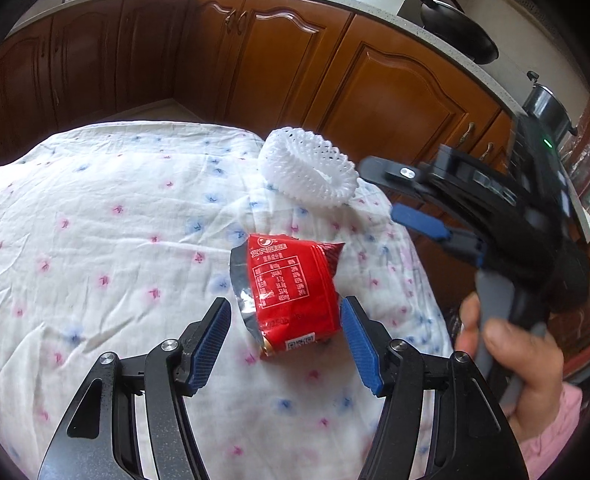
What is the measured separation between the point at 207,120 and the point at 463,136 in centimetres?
103.8

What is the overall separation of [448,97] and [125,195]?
0.639m

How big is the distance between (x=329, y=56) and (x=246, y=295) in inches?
26.91

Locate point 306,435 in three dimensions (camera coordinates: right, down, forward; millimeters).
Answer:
(8, 115, 100)

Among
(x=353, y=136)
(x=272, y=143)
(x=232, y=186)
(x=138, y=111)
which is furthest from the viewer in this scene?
(x=138, y=111)

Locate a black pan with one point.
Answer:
(459,30)

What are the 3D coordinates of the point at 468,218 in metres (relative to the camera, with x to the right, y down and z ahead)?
(0.096, -0.012, 0.100)

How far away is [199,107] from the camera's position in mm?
922

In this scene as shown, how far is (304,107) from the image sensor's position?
0.647 metres

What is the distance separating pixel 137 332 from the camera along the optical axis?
10.0cm

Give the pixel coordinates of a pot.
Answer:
(548, 105)

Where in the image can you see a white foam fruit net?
[307, 167]

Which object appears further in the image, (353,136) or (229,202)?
(353,136)

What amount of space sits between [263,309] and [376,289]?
0.358 feet

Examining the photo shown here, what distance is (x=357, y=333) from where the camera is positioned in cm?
9.0

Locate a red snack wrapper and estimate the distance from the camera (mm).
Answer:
[290, 292], 111 mm

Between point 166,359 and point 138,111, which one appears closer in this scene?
point 166,359

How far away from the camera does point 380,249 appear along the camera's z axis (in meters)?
0.205

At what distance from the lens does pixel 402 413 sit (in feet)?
0.144

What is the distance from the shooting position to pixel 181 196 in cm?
16.2

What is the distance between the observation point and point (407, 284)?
0.196 m

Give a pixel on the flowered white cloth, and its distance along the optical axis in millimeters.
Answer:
(108, 240), 120 millimeters
